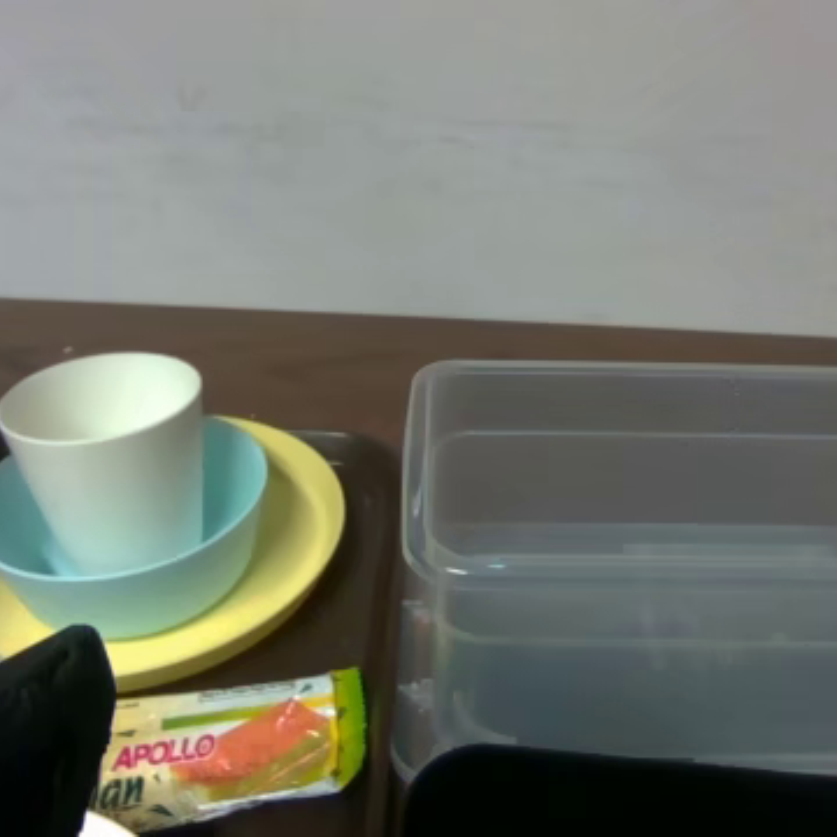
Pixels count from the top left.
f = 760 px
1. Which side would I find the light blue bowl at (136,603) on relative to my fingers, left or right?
Left
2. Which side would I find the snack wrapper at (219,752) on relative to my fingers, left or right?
Left
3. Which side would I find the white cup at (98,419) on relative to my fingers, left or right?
Left
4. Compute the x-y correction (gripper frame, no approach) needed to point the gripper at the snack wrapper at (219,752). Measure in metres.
0.086 m to the left and 0.141 m down
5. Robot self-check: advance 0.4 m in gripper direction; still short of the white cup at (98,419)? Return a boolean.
False
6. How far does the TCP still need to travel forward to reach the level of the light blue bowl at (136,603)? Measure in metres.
0.160 m
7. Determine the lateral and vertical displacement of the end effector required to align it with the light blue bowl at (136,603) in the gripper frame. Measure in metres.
0.128 m to the left and 0.114 m down
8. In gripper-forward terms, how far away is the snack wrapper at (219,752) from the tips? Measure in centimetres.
11.4 cm
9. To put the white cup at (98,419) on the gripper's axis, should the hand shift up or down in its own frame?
Down
